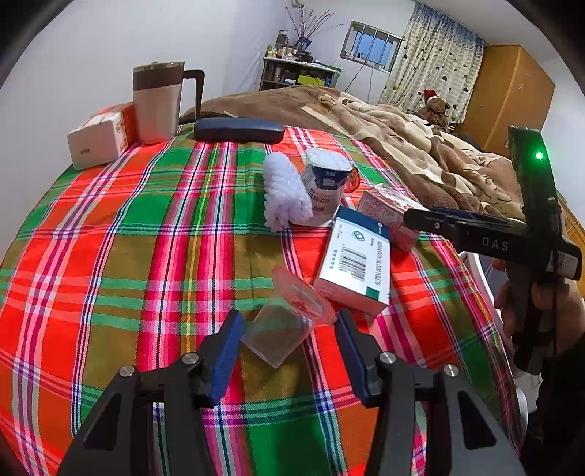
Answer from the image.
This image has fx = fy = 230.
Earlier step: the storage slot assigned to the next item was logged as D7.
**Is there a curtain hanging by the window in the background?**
Yes, there is

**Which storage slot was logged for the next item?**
The storage slot logged for the next item was D7.

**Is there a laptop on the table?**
No, there is no laptop on the table.

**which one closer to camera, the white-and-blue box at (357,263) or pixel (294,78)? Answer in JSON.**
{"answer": "white-and-blue box at (357,263)"}

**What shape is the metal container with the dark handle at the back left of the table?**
Roughly cylindrical

